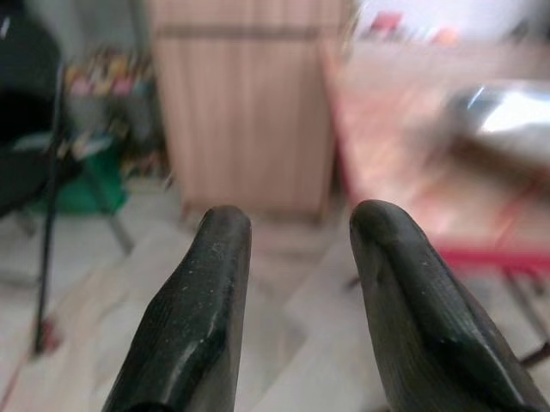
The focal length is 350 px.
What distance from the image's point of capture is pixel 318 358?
91.6cm

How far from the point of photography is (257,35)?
39.17 inches

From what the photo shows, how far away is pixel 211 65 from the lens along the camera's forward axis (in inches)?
41.38

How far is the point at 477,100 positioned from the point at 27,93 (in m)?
1.003

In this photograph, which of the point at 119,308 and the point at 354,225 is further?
the point at 119,308

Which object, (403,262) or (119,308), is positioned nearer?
(403,262)

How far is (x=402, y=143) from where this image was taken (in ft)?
0.913

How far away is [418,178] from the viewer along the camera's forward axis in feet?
0.757

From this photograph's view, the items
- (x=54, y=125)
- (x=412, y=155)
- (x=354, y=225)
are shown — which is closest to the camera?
(x=354, y=225)

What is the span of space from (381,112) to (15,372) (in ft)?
3.418

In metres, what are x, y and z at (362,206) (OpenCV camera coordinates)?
(0.024, 0.000, 0.101)

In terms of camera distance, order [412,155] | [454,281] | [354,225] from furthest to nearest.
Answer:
[412,155]
[354,225]
[454,281]

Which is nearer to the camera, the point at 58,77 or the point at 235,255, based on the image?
the point at 235,255

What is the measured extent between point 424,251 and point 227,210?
0.165 ft

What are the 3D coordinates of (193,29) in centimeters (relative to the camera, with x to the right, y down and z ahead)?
(-24.2, -50.3, 99.2)

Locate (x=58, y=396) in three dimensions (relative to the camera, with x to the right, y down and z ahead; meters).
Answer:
(-0.519, 0.449, 0.822)

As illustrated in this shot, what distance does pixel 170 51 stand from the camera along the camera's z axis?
103.2 cm

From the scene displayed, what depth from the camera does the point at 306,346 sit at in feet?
3.094

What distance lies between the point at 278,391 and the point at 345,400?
16.3cm

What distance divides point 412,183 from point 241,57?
0.933m

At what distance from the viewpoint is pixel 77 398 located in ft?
2.689

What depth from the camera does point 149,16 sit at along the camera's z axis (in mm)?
978

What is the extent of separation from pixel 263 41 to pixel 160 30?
0.977ft
